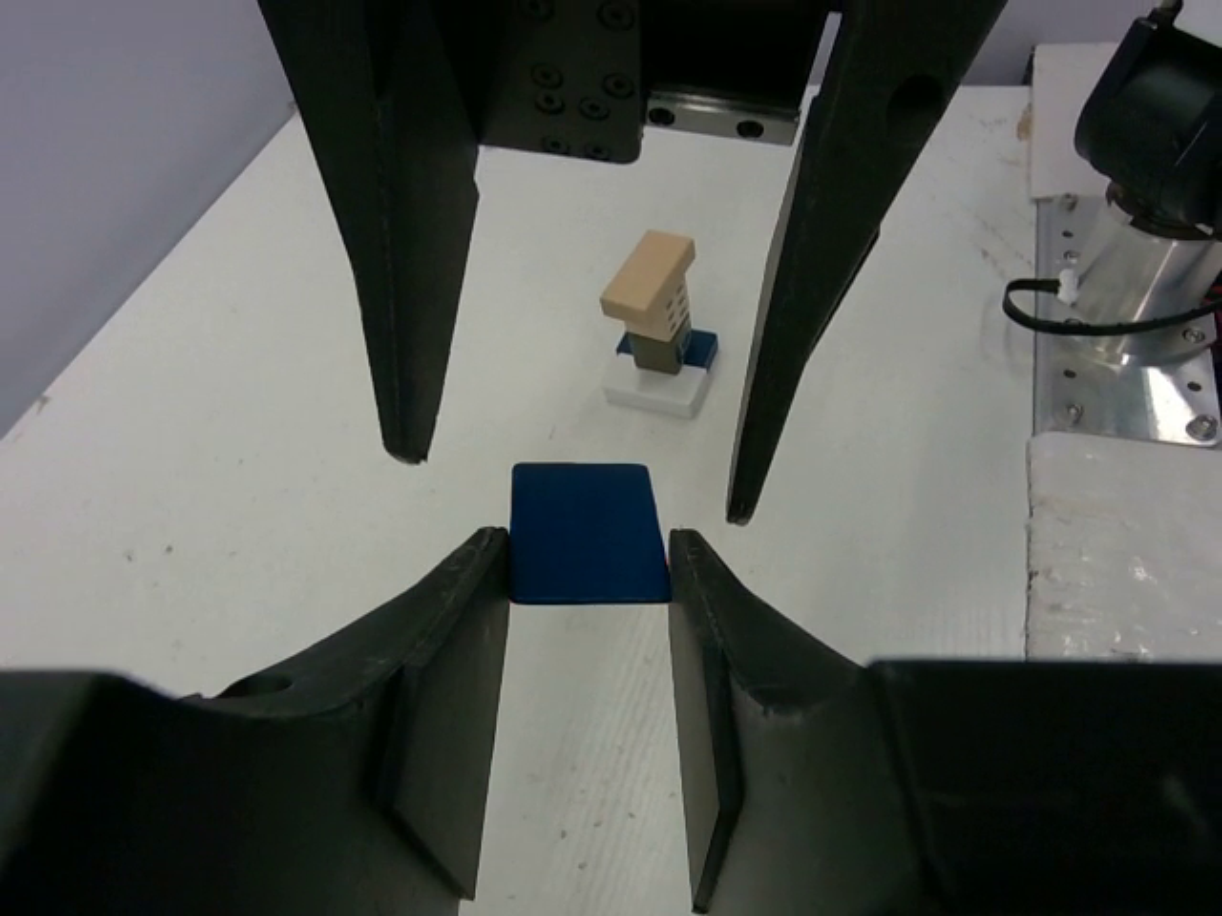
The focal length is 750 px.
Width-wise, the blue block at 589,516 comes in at 30 millimeters.
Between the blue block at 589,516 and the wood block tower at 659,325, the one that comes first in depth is the blue block.
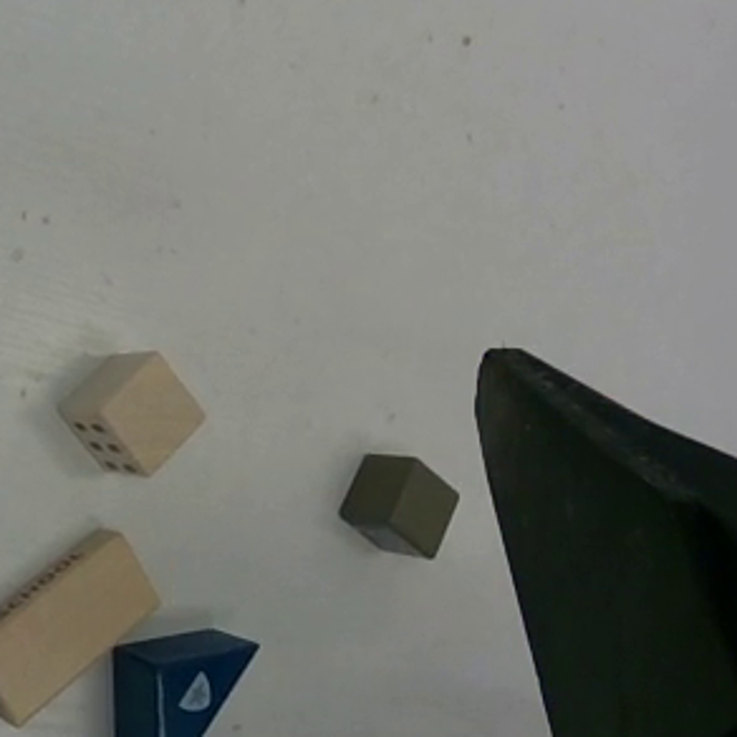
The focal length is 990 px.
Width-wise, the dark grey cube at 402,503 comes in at 40 millimeters.
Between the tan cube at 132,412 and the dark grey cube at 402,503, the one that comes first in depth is the tan cube.
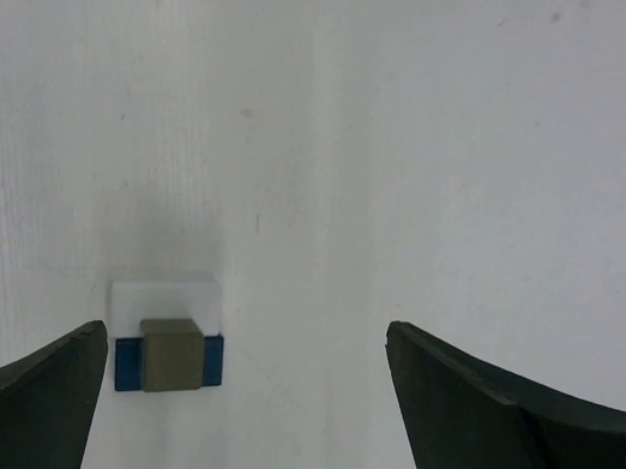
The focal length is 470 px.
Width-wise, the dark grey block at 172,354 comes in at 29 millimeters.
